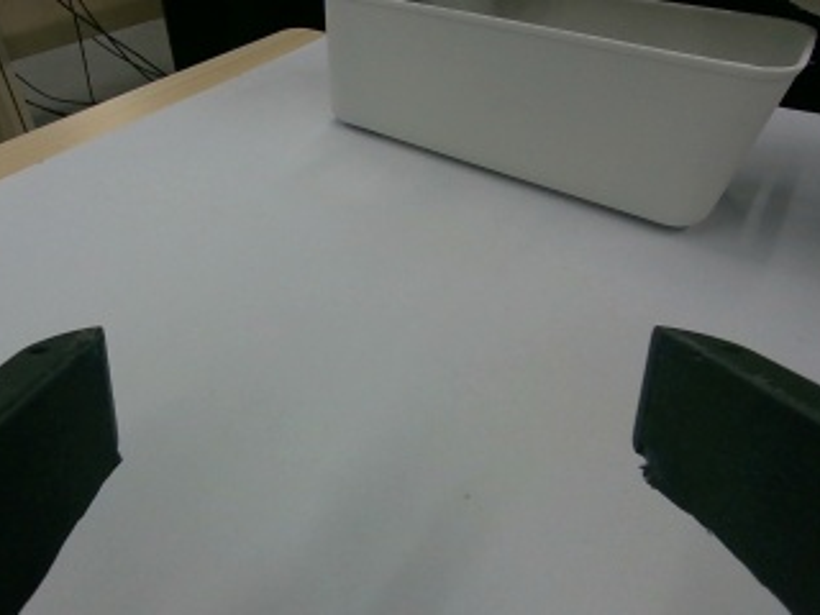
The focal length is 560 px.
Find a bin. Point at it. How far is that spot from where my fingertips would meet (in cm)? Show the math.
Where the fingertips would meet: pixel (378, 344), depth ~ 11.4 cm
Bin: pixel (557, 116), depth ~ 32.1 cm
Ahead = object depth - fingertip depth = 32.1 - 11.4 = 20.7 cm
Right of the fingertips ~ 12.2 cm
Down from the fingertips ~ -11.8 cm
Distance = sqrt(ahead**2 + right**2 + down**2) = sqrt(20.7**2 + 12.2**2 + (-11.8)**2) = 26.8 cm
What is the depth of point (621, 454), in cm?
22.0
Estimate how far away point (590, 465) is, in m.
0.216
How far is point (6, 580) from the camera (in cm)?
6.5
